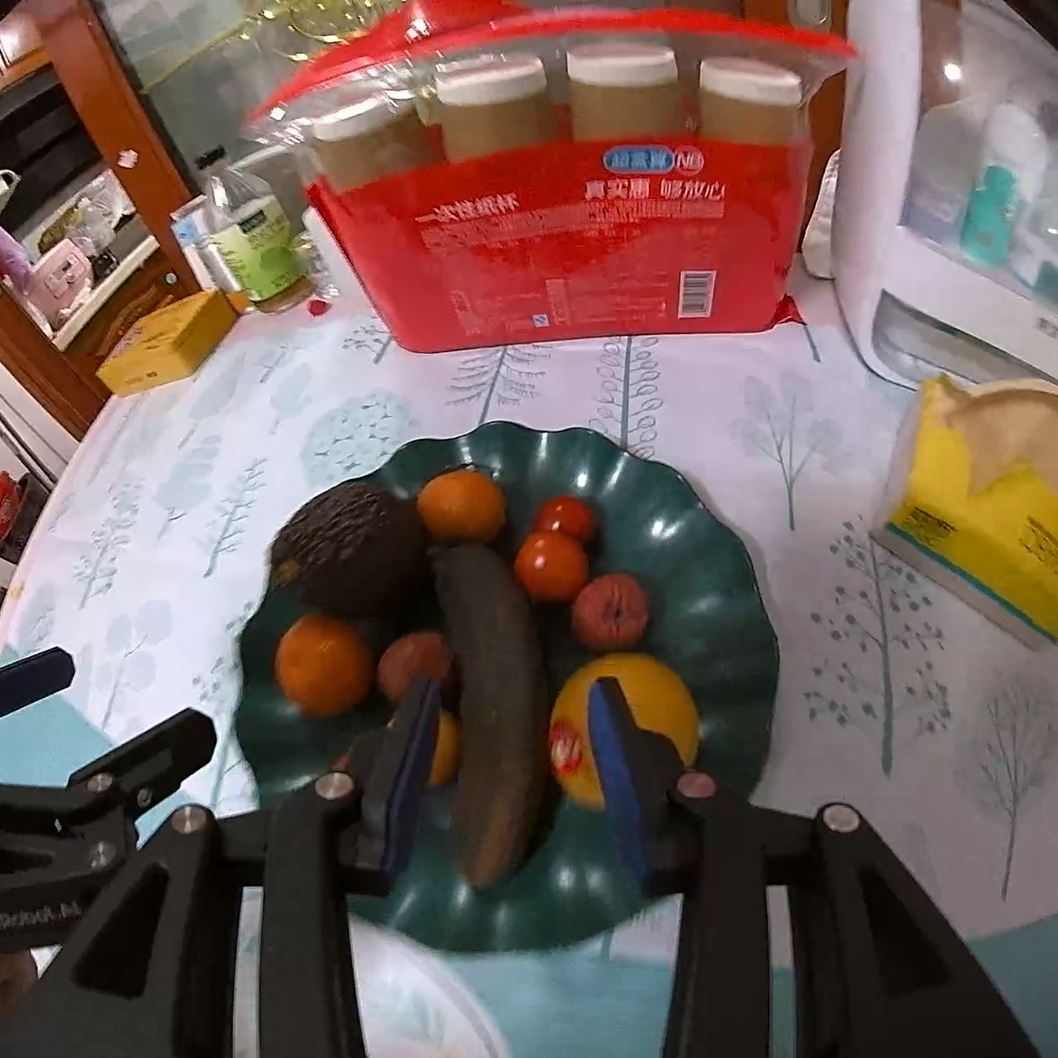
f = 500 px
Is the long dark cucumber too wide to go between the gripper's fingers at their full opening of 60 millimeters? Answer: No.
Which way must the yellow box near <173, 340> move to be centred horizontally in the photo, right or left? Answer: right
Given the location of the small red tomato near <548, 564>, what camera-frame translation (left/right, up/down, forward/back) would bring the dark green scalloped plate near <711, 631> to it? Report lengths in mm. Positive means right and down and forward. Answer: [-66, -27, +10]
